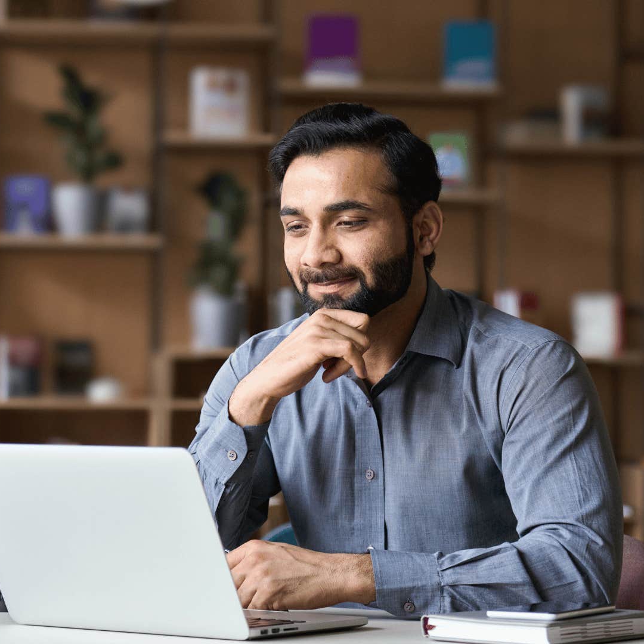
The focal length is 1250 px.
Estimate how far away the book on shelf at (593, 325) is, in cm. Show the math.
Edges: (596, 291), (596, 359)
Real size ≈ 26.8 cm
Size in the image = 359 − 291 = 68 px
Distance from the camera = focal length × real size ÷ size in the image = 1250 × 26.8 ÷ 68 = 492.6 cm
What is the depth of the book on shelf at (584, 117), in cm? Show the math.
Edges: (579, 84), (579, 143)
Real size ≈ 23.5 cm
Size in the image = 143 − 84 = 59 px
Distance from the camera = focal length × real size ÷ size in the image = 1250 × 23.5 ÷ 59 = 497.9 cm
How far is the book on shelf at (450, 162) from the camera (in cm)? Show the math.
Edges: (450, 131), (450, 186)
Real size ≈ 21.7 cm
Size in the image = 186 − 131 = 55 px
Distance from the camera = focal length × real size ÷ size in the image = 1250 × 21.7 ÷ 55 = 493.2 cm
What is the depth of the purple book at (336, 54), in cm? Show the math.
Edges: (332, 14), (332, 87)
Real size ≈ 28.4 cm
Size in the image = 87 − 14 = 73 px
Distance from the camera = focal length × real size ÷ size in the image = 1250 × 28.4 ÷ 73 = 486.3 cm
